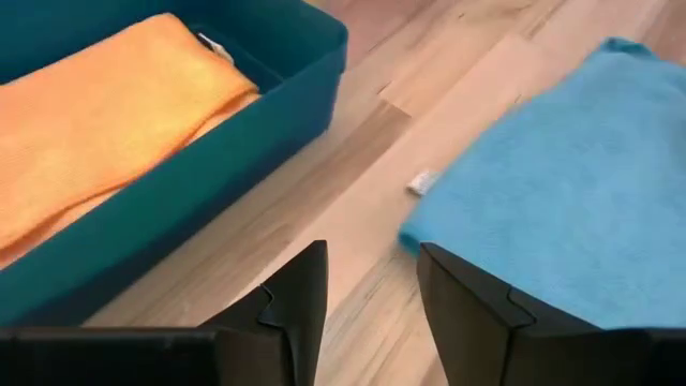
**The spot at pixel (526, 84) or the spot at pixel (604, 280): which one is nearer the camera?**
the spot at pixel (604, 280)

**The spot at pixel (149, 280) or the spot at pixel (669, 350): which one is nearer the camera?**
the spot at pixel (669, 350)

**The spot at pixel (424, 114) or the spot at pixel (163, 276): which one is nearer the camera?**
the spot at pixel (163, 276)

